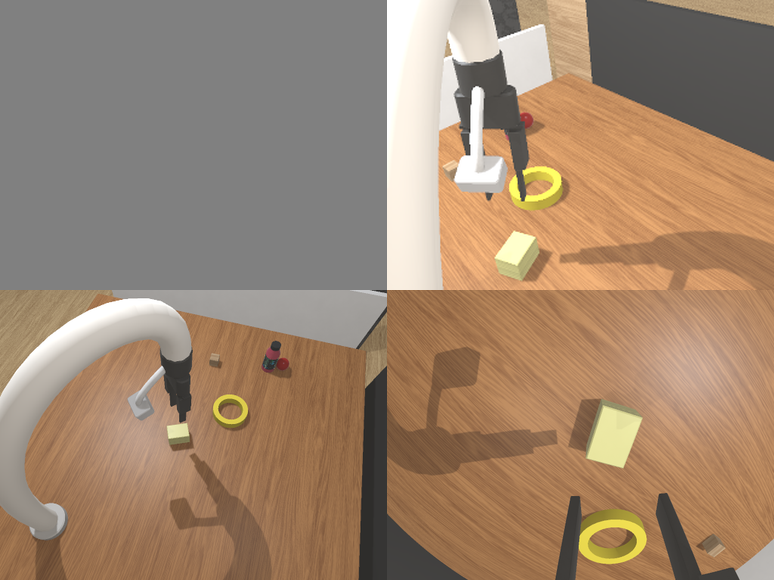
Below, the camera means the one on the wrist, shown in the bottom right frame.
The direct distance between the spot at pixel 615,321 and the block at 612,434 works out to 12.9 centimeters.
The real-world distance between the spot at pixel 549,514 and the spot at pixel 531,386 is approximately 19.0 centimeters.
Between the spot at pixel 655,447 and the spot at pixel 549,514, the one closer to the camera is the spot at pixel 655,447.
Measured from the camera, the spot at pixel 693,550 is 33.1 centimeters away.
